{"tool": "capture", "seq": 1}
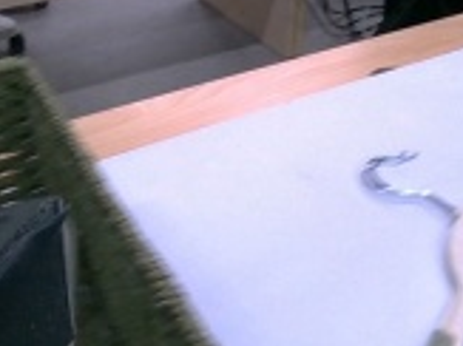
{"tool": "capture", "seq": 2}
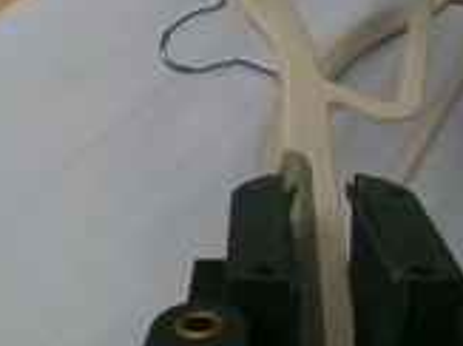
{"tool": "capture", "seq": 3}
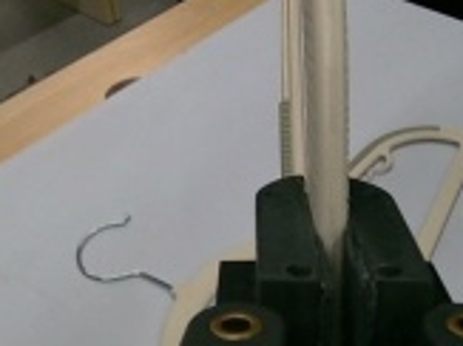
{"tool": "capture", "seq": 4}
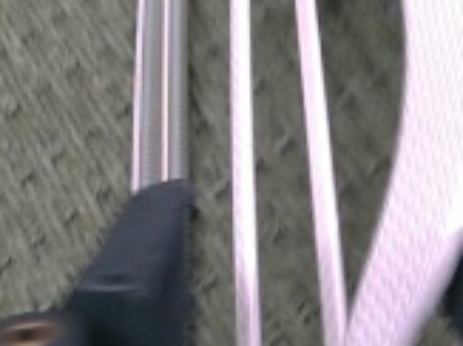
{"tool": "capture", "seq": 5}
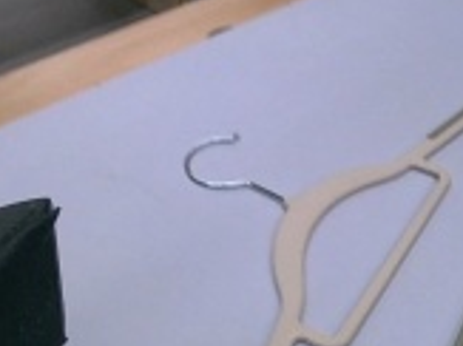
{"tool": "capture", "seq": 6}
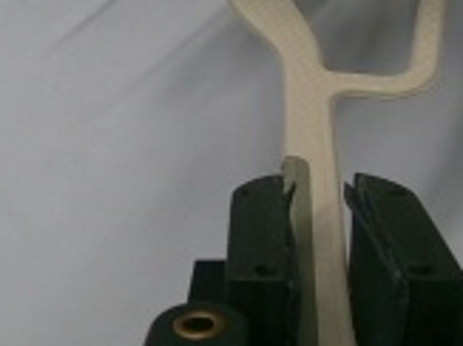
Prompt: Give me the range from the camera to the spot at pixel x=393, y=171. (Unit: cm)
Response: 20

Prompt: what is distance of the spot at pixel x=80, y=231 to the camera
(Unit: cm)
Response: 22

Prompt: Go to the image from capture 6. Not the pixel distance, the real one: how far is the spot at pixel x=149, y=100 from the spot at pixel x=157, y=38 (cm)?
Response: 3

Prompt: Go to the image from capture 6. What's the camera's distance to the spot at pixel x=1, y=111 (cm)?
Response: 25

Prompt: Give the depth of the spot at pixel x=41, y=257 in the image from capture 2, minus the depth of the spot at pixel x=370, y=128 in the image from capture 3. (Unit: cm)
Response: -21

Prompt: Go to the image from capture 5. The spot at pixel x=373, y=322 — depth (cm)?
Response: 30

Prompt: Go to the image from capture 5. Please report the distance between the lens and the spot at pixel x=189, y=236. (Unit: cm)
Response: 35

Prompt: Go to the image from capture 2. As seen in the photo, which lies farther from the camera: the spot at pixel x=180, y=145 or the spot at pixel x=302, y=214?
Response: spot at pixel x=180, y=145

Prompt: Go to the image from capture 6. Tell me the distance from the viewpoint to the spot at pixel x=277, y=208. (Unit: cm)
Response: 9

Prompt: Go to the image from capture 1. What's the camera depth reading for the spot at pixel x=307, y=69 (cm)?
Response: 64

